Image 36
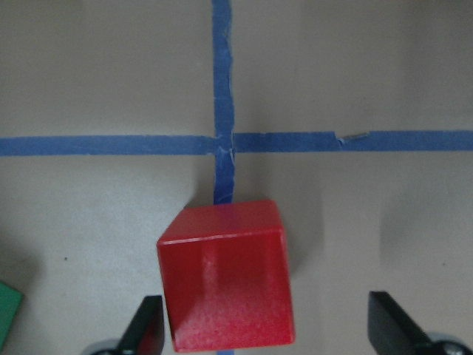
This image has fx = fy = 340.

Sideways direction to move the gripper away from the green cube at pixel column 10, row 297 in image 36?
Right.

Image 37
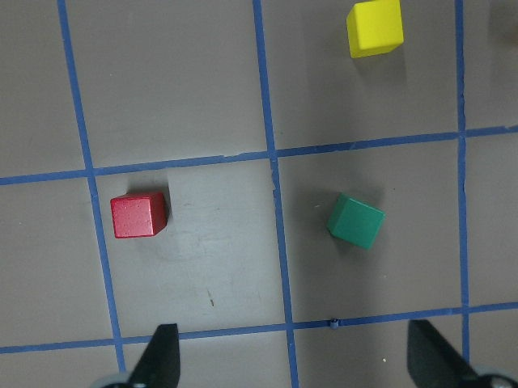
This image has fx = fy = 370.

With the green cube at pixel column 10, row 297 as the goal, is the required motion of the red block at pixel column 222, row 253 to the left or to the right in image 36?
Left.

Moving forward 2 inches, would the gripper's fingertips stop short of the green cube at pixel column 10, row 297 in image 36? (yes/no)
No.

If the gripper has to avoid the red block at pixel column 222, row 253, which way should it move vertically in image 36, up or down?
Down.

